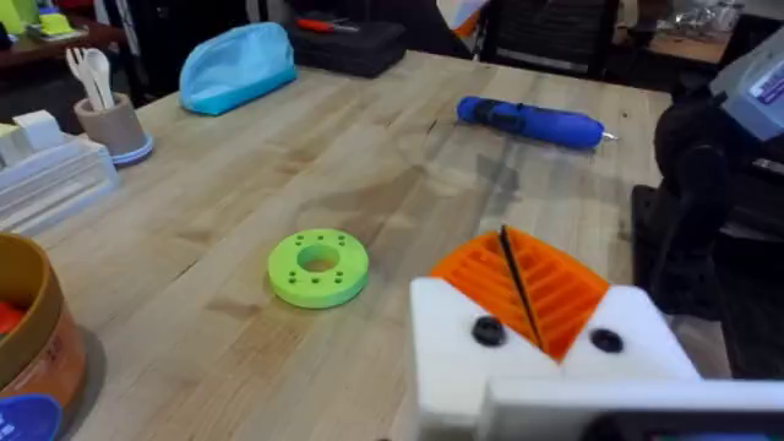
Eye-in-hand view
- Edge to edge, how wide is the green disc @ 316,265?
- 3.3 inches
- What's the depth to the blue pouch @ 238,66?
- 27.0 inches
